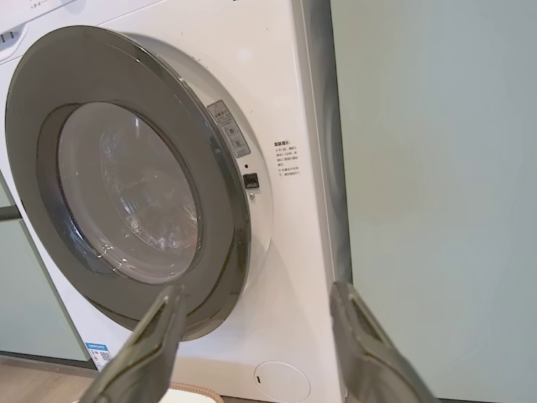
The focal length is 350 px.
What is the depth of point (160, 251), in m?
0.647
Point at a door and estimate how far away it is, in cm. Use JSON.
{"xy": [219, 194], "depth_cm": 48.0}
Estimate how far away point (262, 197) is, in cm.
53.3
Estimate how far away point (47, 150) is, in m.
0.610
